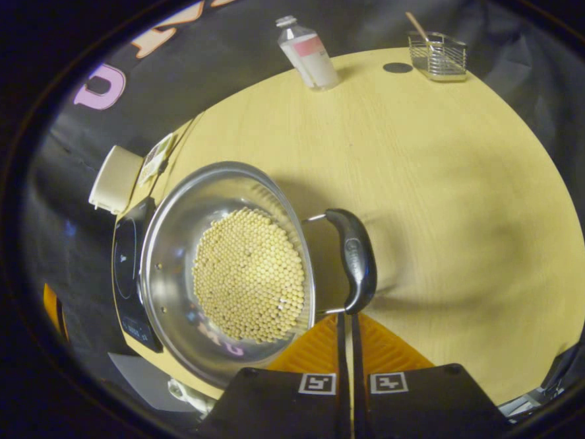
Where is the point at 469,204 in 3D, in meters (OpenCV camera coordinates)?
(0.170, -0.019, 0.152)

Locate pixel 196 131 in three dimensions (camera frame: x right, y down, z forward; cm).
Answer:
(-26.3, -25.3, 46.8)

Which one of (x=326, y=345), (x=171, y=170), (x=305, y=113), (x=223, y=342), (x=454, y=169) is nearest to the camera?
(x=326, y=345)

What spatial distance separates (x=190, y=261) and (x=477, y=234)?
1.196ft

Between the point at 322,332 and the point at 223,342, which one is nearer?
the point at 322,332

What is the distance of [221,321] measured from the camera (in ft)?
0.788

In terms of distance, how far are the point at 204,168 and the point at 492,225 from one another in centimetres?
32.0

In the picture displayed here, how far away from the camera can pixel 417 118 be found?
209 millimetres

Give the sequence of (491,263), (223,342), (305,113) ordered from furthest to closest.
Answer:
(305,113) > (223,342) > (491,263)

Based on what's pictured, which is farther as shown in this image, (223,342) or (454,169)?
(223,342)

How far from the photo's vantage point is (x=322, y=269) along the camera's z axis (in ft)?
0.666

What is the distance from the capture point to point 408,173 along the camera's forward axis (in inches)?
7.63

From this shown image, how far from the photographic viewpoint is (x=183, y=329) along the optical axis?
24.5cm

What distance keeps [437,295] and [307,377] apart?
0.497 feet

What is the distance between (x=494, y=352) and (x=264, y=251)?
283mm

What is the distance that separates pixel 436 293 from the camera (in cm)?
14.6

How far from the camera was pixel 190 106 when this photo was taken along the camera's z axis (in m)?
0.484

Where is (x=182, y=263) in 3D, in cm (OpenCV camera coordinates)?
(-17.4, 7.0, 28.9)

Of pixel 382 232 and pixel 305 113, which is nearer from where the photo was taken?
pixel 382 232

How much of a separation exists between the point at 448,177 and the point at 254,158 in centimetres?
26.2

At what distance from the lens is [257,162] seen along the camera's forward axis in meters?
0.302

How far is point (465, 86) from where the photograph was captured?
18.7 cm

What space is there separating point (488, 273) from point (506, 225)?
0.060 meters
